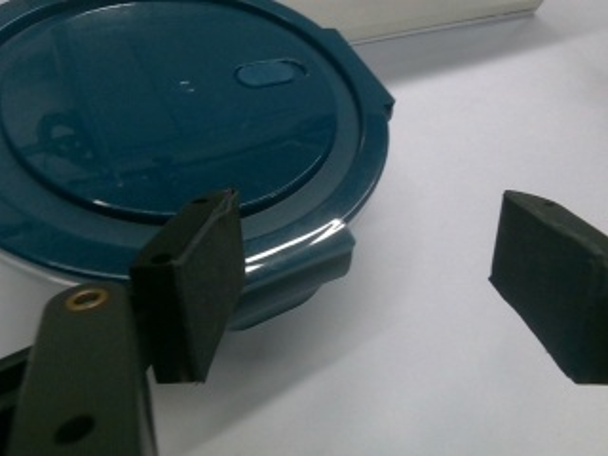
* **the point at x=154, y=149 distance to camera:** 4.9 in
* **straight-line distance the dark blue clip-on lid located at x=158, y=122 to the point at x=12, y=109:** 1.8 in
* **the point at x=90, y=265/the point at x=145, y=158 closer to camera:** The point at x=90, y=265
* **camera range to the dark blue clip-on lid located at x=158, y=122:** 5.2 in
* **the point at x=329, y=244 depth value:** 5.1 in
